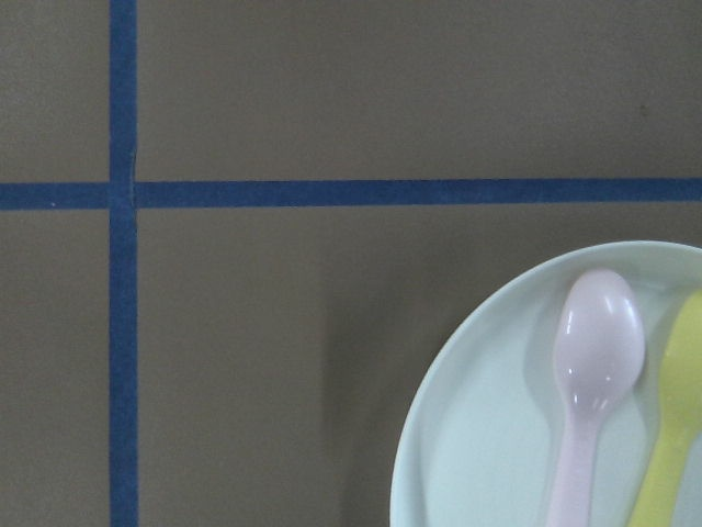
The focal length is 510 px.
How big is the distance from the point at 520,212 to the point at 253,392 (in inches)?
4.95

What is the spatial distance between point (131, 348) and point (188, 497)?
59 millimetres

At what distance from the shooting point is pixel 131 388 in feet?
0.618

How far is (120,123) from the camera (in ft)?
0.629

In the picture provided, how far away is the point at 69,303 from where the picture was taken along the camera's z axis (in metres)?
0.188

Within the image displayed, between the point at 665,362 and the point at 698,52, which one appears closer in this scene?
the point at 665,362

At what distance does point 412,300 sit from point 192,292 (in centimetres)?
8.4

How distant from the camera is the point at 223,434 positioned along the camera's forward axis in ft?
0.625

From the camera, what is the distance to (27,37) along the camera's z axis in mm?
190

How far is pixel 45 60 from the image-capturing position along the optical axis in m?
0.190

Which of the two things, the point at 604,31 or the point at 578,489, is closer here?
the point at 578,489

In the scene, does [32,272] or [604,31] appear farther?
[604,31]

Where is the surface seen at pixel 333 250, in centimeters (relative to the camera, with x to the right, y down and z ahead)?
(-0.7, -0.6, 19.7)

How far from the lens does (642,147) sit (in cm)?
20.9

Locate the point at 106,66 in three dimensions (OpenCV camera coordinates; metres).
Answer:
(-0.092, -0.075, 0.192)

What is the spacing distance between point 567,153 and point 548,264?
0.051 metres

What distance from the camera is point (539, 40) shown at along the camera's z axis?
20.7 cm

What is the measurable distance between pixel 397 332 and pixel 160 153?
0.113 metres

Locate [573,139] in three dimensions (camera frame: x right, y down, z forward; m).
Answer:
(0.090, -0.051, 0.206)

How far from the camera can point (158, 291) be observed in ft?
0.625
